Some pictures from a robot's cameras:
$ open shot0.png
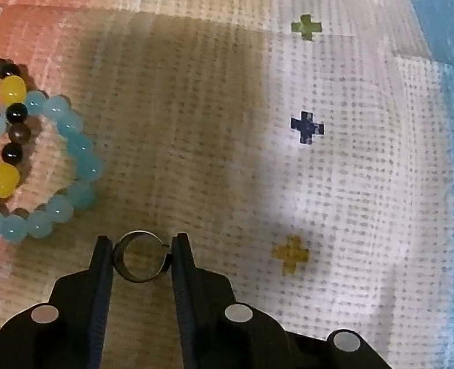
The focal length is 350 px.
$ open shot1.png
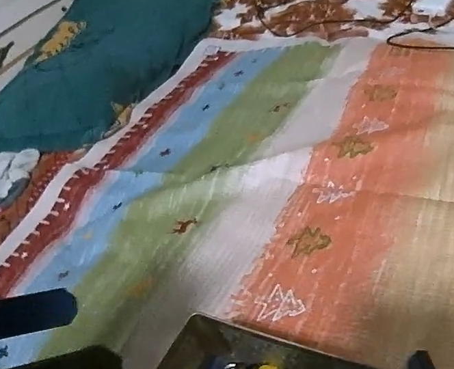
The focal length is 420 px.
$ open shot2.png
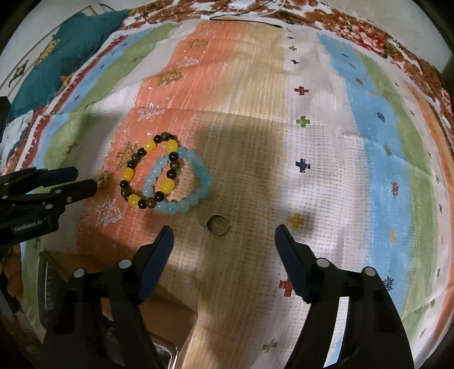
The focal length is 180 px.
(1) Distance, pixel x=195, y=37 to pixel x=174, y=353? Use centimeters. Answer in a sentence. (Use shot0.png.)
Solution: My estimate is 14.2 cm.
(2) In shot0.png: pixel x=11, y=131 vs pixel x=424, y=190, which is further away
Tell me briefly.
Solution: Farther: pixel x=424, y=190
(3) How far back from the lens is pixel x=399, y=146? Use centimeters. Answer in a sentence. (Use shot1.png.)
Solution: The depth is 42.4 cm.
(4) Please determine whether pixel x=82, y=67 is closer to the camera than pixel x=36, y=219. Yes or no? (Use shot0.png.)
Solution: no
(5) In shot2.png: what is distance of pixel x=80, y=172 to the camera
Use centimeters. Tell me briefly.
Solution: Depth: 17.8 cm.
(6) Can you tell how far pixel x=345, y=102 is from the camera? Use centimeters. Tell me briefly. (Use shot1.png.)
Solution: Maybe 54.2 cm.
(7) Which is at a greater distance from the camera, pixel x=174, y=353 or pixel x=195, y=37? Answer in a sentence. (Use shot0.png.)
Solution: That's pixel x=195, y=37.
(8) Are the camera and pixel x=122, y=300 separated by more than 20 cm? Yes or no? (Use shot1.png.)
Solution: yes
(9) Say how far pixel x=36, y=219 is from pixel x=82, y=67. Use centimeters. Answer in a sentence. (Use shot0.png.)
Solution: The distance is about 7.4 cm.
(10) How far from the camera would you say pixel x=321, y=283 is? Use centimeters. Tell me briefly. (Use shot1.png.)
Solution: Approximately 32.5 cm.
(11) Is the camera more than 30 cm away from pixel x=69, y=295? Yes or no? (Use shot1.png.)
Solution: no
